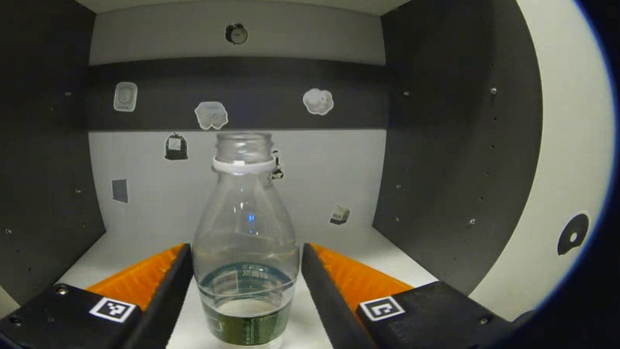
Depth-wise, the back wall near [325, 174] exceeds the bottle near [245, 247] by 26.0 cm.
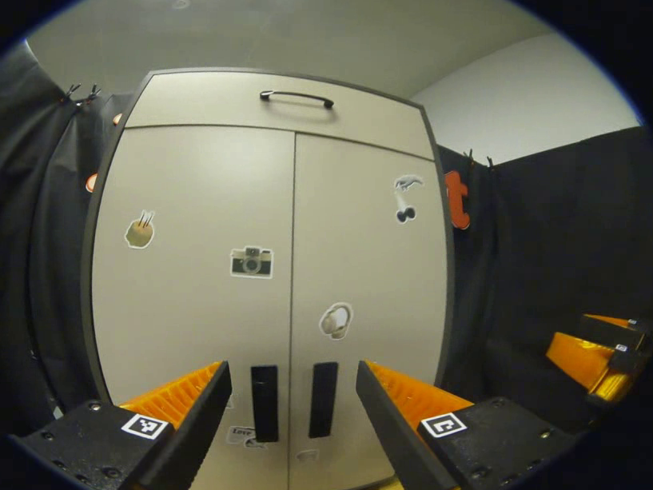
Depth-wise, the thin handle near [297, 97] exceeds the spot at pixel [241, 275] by 8.2 cm.
